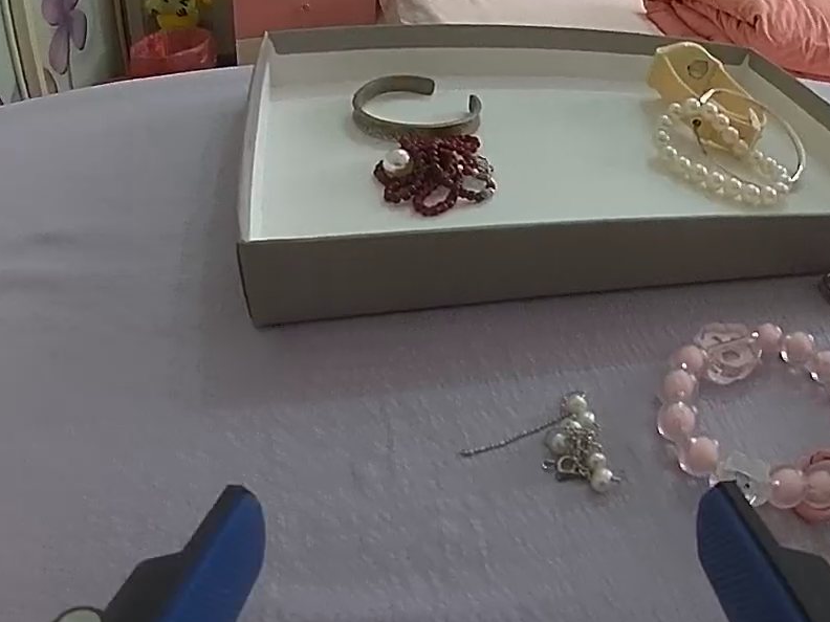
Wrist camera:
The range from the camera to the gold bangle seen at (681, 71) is 0.361 m.
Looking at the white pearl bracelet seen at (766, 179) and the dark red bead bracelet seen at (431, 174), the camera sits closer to the dark red bead bracelet.
